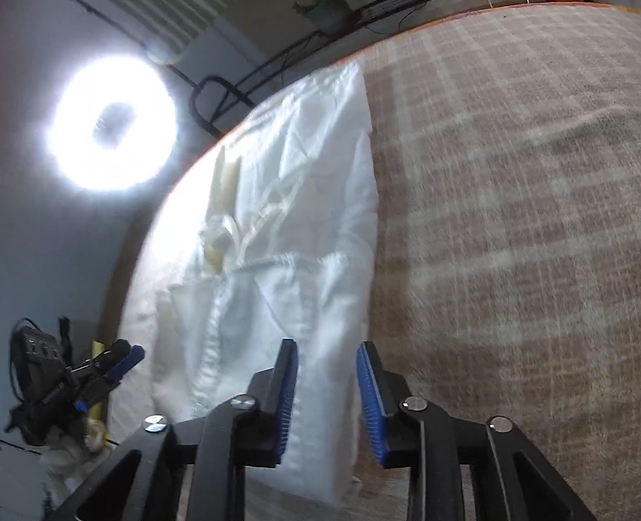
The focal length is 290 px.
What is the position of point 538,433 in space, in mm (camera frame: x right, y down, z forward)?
(97, 76, 85)

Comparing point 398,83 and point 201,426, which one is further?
point 398,83

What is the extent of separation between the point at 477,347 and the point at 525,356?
0.082 ft

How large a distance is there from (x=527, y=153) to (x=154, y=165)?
0.678 meters

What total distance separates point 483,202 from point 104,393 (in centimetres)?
34.1

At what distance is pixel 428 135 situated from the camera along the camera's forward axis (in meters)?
0.194

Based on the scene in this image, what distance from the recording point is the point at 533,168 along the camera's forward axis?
132 millimetres

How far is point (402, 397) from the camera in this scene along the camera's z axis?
0.264 feet

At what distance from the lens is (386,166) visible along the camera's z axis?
0.679 feet

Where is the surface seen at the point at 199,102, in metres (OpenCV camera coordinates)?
(-0.506, -0.661, 1.013)

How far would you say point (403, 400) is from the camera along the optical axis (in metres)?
0.077

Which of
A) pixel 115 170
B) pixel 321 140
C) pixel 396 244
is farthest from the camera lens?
pixel 115 170

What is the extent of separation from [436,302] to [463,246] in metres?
0.035

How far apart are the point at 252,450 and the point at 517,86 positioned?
0.266 metres

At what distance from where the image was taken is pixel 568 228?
0.360 feet

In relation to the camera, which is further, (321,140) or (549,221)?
(321,140)

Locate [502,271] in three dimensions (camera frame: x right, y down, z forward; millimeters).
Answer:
(91, 5, 125)

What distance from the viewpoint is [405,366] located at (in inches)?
5.48

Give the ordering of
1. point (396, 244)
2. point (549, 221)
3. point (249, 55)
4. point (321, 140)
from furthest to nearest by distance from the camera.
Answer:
1. point (249, 55)
2. point (321, 140)
3. point (396, 244)
4. point (549, 221)

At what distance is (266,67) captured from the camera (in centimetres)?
97.4

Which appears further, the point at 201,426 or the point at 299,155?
the point at 299,155

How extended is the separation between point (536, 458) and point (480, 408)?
7.2 centimetres

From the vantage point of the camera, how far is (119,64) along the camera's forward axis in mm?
383
